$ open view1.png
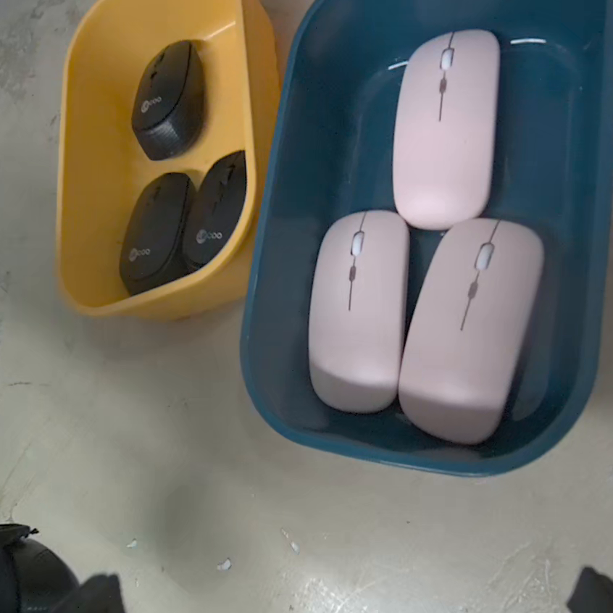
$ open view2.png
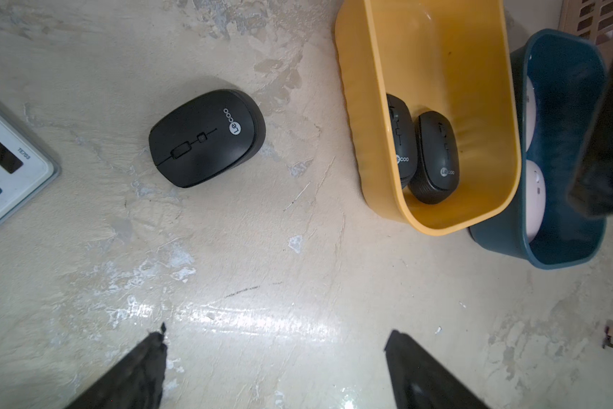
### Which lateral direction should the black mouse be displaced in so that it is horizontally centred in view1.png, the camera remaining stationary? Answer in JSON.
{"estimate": "right"}

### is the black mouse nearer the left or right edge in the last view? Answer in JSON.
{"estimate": "right"}

